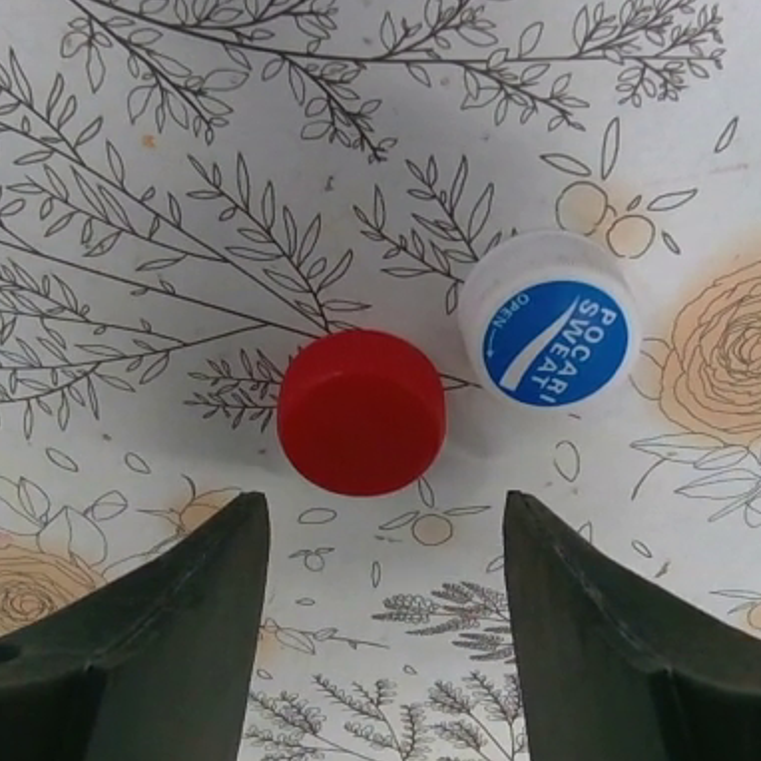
### Sweeping across the picture rightward, which of the blue-and-white cap at <546, 341> or the red cap at <363, 413> gets touched last? Return JSON.
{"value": "the blue-and-white cap"}

### Turned upside down by a half turn, would the image show the blue-and-white cap at <546, 341> in its left half? Return JSON.
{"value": "yes"}

